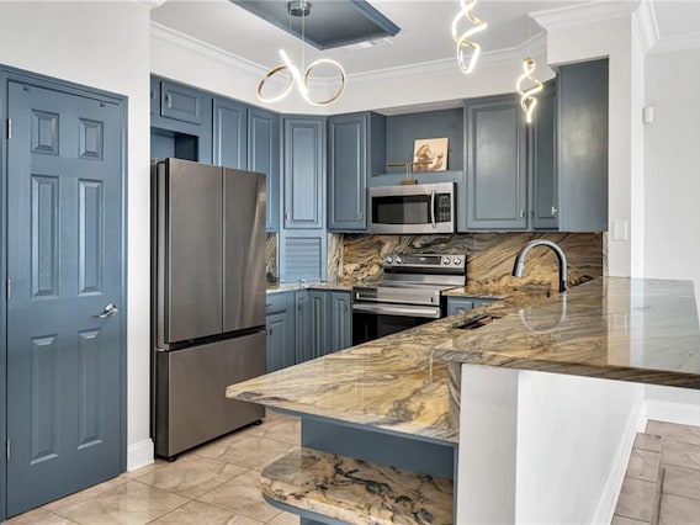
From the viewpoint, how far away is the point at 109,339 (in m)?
3.07

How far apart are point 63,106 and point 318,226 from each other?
101 inches

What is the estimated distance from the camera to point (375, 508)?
136 cm

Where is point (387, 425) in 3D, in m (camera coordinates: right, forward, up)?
(0.08, 1.28, -0.36)

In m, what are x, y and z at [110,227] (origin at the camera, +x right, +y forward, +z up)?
(-1.27, 3.07, 0.19)

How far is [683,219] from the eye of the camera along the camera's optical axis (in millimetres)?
4088

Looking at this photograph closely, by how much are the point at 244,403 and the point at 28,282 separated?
1.60 metres

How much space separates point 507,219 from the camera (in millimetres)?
4409

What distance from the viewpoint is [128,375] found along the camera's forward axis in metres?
3.20

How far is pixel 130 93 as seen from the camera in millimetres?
3192

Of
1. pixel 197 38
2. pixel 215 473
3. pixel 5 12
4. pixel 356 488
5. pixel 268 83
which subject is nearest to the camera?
pixel 356 488

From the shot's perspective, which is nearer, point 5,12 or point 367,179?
point 5,12

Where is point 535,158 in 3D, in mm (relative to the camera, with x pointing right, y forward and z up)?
(1338, 4265, 752)

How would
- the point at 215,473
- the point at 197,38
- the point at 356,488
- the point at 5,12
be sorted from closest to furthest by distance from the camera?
1. the point at 356,488
2. the point at 5,12
3. the point at 215,473
4. the point at 197,38

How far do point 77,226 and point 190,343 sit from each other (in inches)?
38.7

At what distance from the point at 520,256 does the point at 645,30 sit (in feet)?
7.69

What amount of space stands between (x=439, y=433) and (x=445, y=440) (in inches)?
0.8

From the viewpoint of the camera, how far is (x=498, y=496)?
1144 millimetres

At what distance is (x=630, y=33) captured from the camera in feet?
11.6

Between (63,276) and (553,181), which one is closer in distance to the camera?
(63,276)

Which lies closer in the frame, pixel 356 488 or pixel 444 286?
pixel 356 488

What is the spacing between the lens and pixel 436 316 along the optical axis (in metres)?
4.38

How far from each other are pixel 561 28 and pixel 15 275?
135 inches
